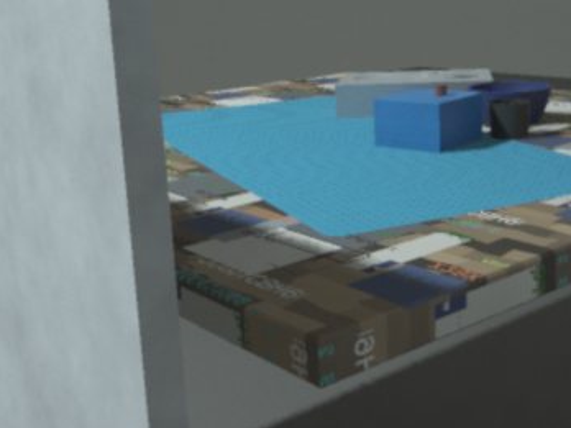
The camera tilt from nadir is 75°.
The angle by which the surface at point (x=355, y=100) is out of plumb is 0°.
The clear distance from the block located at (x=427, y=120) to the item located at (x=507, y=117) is 10 mm.
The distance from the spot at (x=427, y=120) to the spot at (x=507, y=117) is 102 mm.
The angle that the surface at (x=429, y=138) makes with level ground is 90°.
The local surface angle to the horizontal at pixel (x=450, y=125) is 90°.
